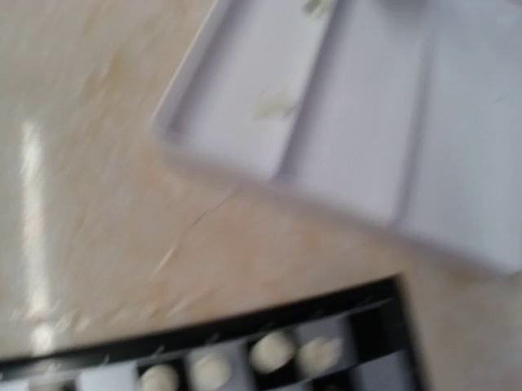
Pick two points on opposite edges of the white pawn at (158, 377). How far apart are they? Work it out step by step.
Actual span ≈ 2.0 cm
Opposite edges: (141, 377), (178, 377)
Apparent span = 178 - 141 = 37 px
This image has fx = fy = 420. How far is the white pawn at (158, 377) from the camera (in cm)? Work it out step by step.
Depth = focal length × actual span / apparent span = 420 × 2.0 / 37 = 22.7 cm
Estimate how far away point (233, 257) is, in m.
0.263
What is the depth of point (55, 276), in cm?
24.2
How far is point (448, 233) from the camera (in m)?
0.287
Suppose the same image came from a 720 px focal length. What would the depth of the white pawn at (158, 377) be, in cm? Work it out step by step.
Depth = focal length × actual span / apparent span = 720 × 2.0 / 37 = 38.9 cm
